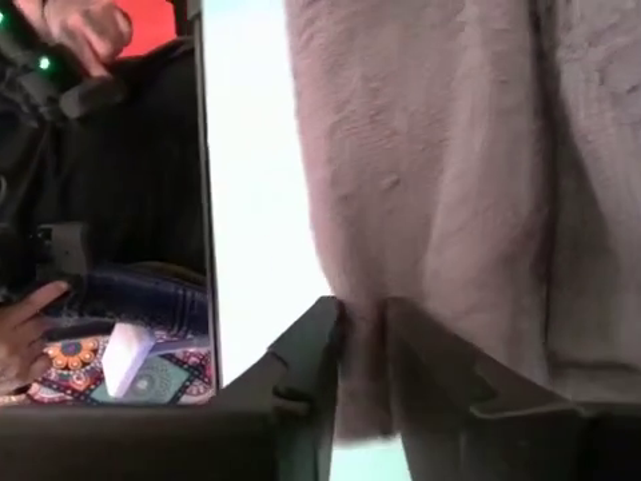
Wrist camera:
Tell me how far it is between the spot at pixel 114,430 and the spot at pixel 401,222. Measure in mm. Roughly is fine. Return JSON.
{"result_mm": 82}
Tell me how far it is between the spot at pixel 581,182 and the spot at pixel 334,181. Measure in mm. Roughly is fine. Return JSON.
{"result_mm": 56}
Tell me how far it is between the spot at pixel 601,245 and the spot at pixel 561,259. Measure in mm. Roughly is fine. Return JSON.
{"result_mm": 10}
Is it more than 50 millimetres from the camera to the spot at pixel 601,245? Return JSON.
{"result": true}
